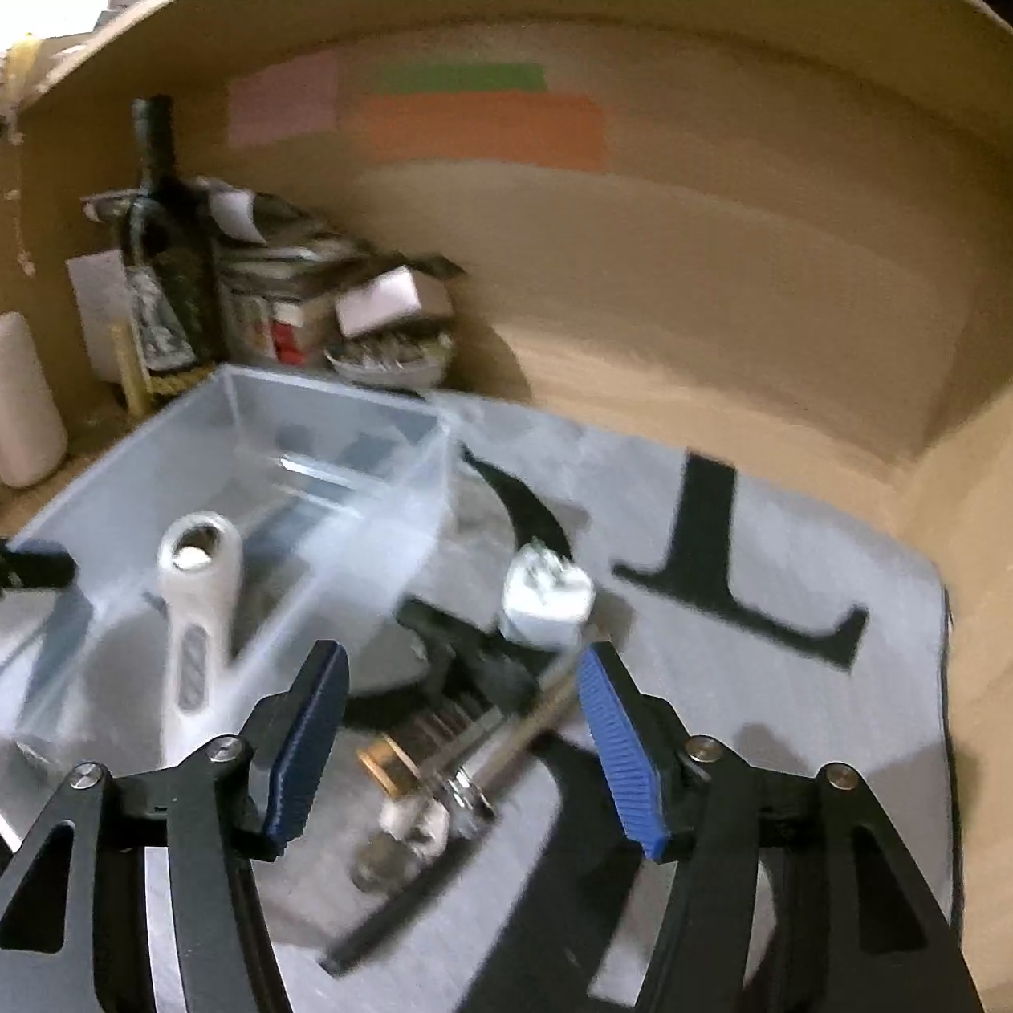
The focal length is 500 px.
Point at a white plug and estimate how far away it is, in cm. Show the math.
Pixel: (543, 599)
Opposite edges: (524, 646), (564, 558)
Apparent span = √((564 - 524)² + (646 - 558)²) = 97 px
True span ≈ 4.6 cm
Distance = focal length · true span / apparent span = 500 · 4.6 / 97 = 23.7 cm
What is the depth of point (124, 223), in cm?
25.1
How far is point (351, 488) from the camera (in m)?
0.30
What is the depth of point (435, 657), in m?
0.21
